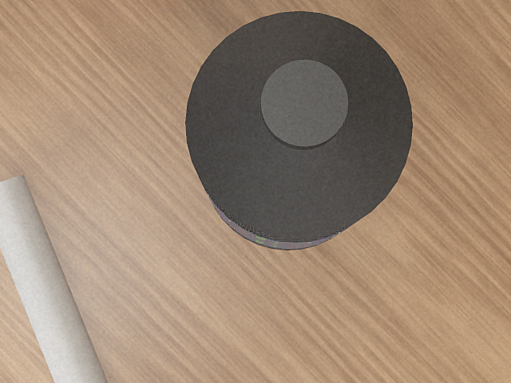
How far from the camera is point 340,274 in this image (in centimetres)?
92.9

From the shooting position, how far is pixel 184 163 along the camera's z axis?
3.059ft

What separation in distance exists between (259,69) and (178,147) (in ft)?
0.906

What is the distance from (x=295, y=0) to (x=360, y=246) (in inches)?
5.18

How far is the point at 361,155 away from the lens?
667mm

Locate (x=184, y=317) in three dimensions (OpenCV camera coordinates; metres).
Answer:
(-0.037, 0.064, 0.928)

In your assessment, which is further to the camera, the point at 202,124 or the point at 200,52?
the point at 200,52

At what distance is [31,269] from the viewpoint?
90.4 cm

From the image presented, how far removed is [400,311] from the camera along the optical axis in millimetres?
928

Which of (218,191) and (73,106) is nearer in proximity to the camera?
(218,191)

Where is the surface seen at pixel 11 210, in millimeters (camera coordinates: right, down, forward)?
(-122, 9, 906)

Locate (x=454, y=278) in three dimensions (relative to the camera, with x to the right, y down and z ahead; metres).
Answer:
(0.102, 0.045, 0.929)

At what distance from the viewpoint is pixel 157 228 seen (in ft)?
3.053

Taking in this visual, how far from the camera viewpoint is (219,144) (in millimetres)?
677

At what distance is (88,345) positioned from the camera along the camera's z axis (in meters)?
0.908

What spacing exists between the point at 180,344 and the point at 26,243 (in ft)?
0.312

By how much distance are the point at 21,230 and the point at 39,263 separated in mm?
19

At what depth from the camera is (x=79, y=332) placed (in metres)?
0.907

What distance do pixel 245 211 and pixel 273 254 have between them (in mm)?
241

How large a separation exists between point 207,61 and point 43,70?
25.3 cm
